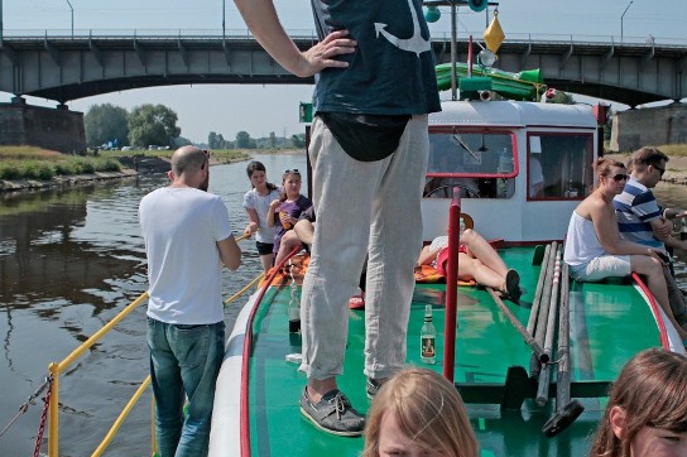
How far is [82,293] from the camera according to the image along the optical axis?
17158 millimetres

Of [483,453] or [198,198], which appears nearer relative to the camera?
[483,453]

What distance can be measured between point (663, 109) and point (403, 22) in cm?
4965

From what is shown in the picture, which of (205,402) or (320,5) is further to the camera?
(205,402)

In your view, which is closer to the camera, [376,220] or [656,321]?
[376,220]

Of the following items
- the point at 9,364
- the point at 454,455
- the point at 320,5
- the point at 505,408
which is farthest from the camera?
the point at 9,364

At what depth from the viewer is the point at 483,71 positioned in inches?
367

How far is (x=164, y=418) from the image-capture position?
14.9ft

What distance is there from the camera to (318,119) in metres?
3.47

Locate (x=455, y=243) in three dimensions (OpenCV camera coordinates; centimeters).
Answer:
(47, 6, 314)

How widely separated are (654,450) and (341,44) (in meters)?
2.01

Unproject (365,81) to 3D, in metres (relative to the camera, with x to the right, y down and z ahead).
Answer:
(0.10, -0.65, 3.28)

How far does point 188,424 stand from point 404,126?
84.0 inches

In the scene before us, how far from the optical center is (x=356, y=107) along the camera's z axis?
3.27 meters

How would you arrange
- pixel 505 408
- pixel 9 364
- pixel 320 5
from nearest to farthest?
pixel 320 5 < pixel 505 408 < pixel 9 364

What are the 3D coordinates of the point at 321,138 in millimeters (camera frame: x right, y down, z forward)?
(-99, -413, 3416)

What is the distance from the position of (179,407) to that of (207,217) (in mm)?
1172

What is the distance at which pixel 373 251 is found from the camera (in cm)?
369

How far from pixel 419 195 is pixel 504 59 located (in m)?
41.4

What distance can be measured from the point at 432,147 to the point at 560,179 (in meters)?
1.57

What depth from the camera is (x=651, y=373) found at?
2170 mm

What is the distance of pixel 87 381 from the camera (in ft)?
35.7

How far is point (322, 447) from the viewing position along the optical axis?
3.60 metres
